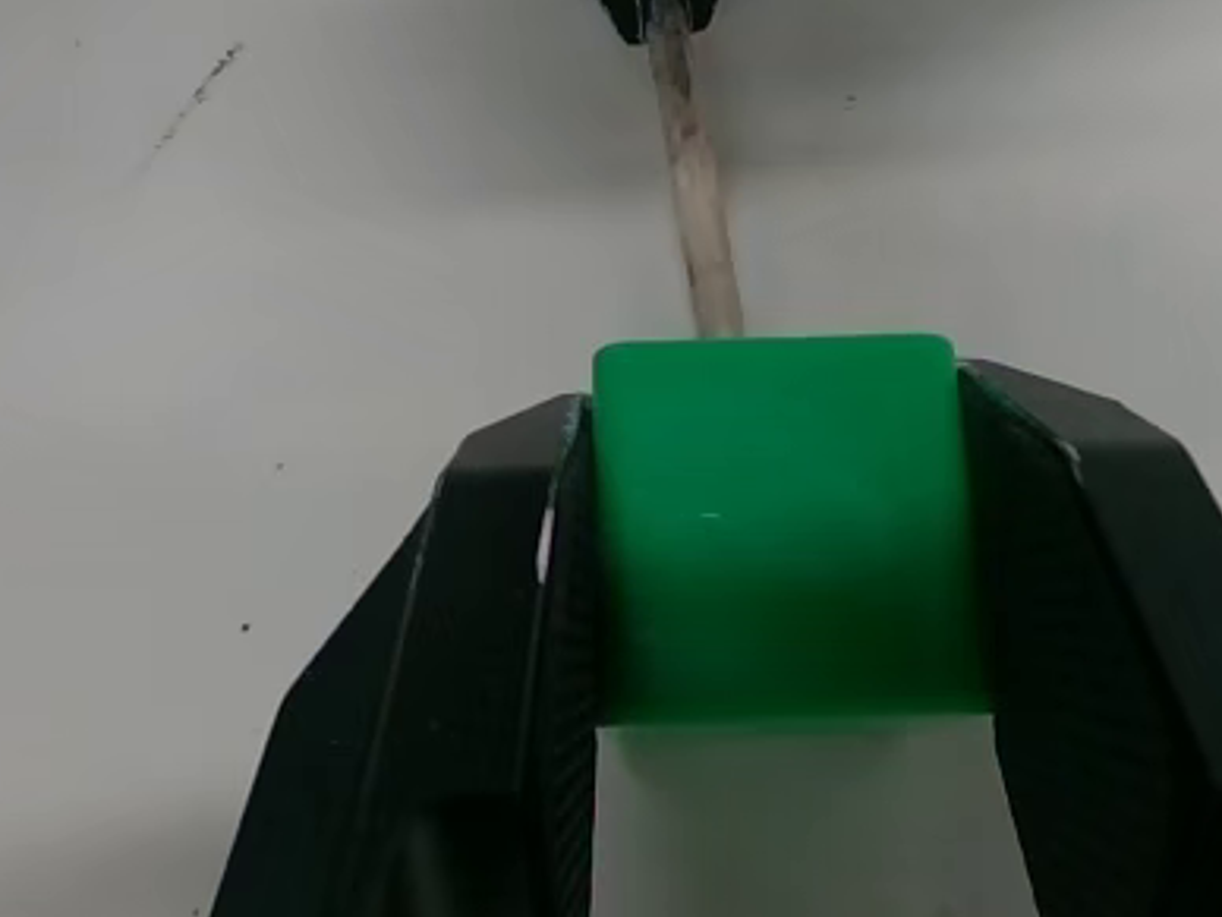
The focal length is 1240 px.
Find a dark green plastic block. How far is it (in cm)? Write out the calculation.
Pixel: (785, 493)
Opposite edges: (779, 341), (796, 722)
Size in pixels = sqrt((796 - 779)**2 + (722 - 341)**2) = 381 px
Real size ~ 2.7 cm
Distance = focal length * real size / size in pixels = 1240 * 2.7 / 381 = 8.8 cm
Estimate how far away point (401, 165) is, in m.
0.131
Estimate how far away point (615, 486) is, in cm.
8.7
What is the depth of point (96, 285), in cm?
12.6
